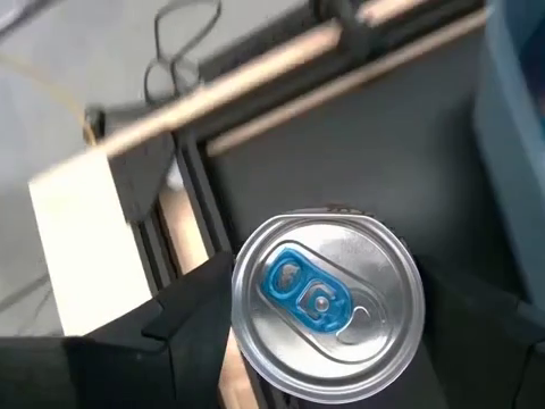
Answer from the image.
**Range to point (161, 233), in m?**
0.295 m

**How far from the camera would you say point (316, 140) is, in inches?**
11.1 in

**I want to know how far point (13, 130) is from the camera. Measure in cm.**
152.1 cm

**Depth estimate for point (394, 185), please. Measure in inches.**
10.2 in

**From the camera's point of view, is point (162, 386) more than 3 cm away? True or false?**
True

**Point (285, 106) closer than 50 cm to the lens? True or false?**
True

